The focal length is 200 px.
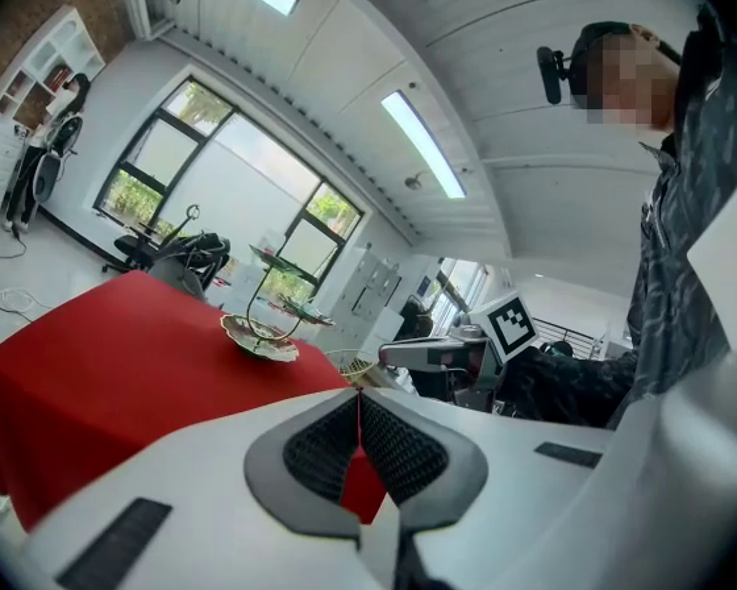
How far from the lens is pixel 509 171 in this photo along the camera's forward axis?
1597mm

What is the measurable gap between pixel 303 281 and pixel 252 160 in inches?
81.69

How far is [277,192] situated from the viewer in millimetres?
2632

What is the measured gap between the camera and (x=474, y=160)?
1482 mm

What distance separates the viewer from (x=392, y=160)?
2355 millimetres

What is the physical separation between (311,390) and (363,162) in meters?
3.112

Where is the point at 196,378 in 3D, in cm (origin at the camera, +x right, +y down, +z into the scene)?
(-32.1, 16.1, 28.6)

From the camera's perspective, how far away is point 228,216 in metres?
2.319

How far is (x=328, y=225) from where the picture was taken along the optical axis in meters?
3.218

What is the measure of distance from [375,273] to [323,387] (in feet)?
8.540

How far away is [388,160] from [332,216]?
1.323 meters

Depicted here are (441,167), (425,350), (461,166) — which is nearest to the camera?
(425,350)

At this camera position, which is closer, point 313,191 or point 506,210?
point 506,210

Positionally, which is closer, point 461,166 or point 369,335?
point 461,166

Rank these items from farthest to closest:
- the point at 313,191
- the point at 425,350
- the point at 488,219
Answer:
the point at 313,191 → the point at 488,219 → the point at 425,350

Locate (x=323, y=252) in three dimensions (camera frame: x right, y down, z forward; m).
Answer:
(-0.778, -0.737, 3.307)

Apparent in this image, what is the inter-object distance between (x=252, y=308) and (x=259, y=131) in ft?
8.673

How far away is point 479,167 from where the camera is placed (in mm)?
1530

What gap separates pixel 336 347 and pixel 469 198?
112.02 inches

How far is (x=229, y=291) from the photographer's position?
2040mm

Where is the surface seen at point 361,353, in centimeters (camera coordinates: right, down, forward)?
(-12.0, 100.9, 334.0)

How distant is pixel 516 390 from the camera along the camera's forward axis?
208 mm

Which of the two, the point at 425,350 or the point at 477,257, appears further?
the point at 477,257
